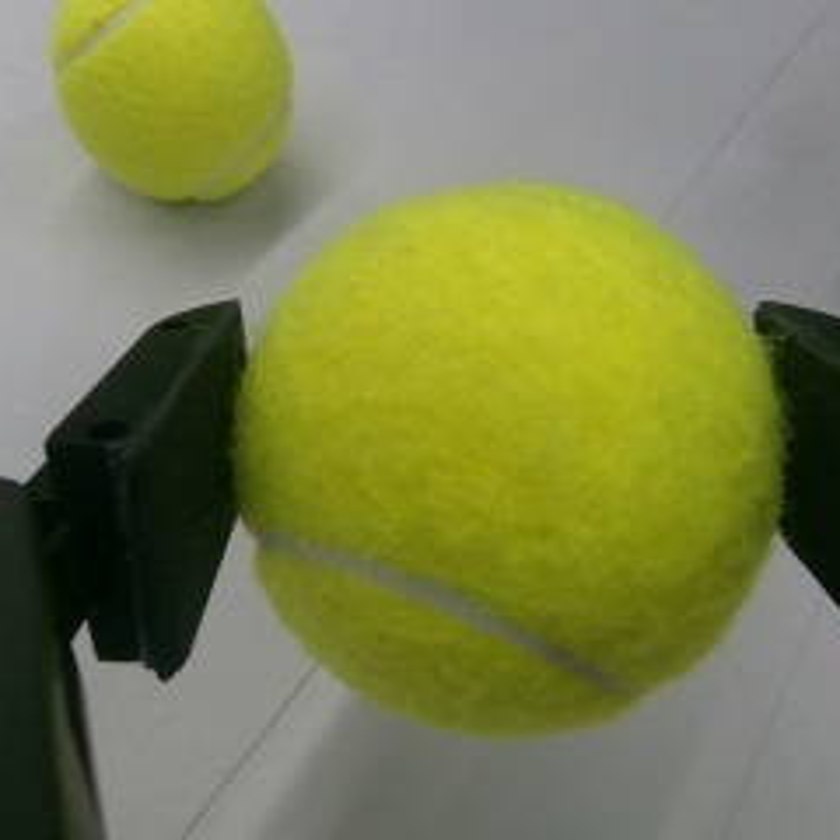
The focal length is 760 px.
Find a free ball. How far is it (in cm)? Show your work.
Position in the image: (173, 89)
Endpoints: (61, 101), (292, 101)
Size in pixels = 292 - 61 = 231 px
True size ~ 6.1 cm
Depth = focal length * true size / size in pixels = 760 * 6.1 / 231 = 20.1 cm
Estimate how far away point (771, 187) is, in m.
0.274
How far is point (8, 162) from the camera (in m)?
0.239
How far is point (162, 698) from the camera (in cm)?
15.9
